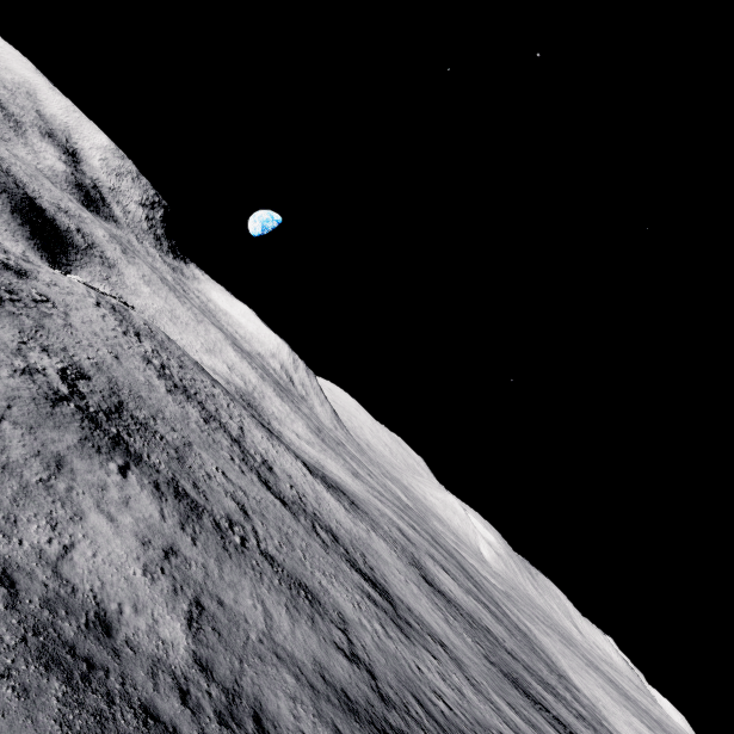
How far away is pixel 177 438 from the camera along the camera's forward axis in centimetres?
2272

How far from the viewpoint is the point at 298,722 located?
30.1ft

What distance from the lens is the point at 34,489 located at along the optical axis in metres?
10.0

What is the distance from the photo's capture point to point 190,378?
40.3 meters

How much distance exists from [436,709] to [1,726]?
638 inches

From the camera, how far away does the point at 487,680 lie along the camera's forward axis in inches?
1037

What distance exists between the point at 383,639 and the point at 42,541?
16.2 m

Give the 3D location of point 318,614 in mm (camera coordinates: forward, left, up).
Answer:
(15796, 2050, -10289)

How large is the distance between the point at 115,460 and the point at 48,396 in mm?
3882

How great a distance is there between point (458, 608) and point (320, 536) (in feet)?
95.4

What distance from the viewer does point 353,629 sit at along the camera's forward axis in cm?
1697

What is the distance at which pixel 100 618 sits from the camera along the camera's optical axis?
8002 millimetres

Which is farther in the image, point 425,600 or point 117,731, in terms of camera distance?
point 425,600

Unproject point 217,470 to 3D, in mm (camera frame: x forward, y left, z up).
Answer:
(23027, 9043, -6333)

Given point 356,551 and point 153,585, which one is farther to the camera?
point 356,551

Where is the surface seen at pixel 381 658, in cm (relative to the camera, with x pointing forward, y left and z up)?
(1629, -59, -1250)

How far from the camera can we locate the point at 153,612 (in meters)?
9.12

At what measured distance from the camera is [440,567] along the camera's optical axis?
216 ft

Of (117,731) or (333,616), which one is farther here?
(333,616)

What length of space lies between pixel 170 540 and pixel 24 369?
10135 mm

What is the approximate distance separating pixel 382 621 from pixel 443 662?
5216mm

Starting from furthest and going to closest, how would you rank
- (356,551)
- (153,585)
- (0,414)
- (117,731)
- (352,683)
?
1. (356,551)
2. (352,683)
3. (0,414)
4. (153,585)
5. (117,731)

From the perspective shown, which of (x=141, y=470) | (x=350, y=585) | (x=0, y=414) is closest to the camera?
(x=0, y=414)
